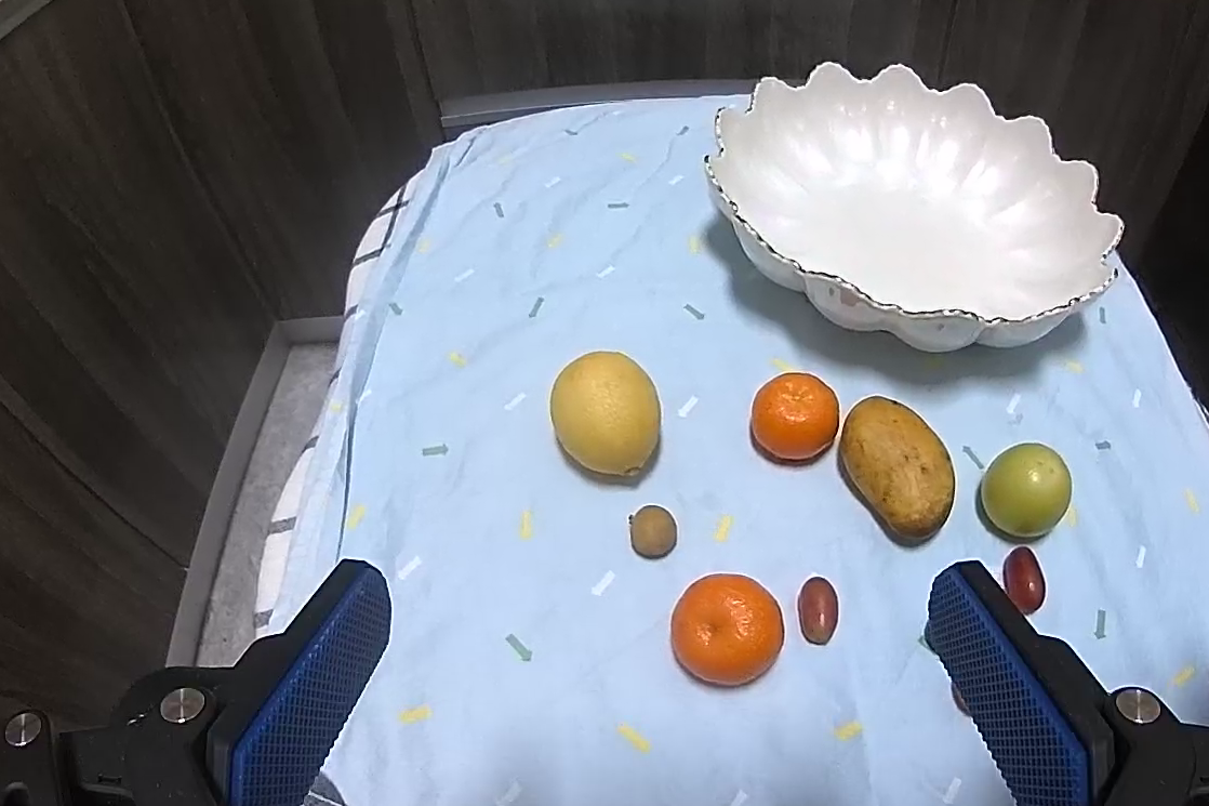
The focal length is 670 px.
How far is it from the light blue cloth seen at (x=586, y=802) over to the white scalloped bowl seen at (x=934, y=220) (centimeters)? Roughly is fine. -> 43 centimeters.
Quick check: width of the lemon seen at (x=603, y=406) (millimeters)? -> 52 millimeters.
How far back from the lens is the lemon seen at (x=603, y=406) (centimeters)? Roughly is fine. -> 31 centimeters.
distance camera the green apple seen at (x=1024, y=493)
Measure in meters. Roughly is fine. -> 0.28 meters.
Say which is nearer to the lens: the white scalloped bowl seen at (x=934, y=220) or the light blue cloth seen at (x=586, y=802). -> The light blue cloth.
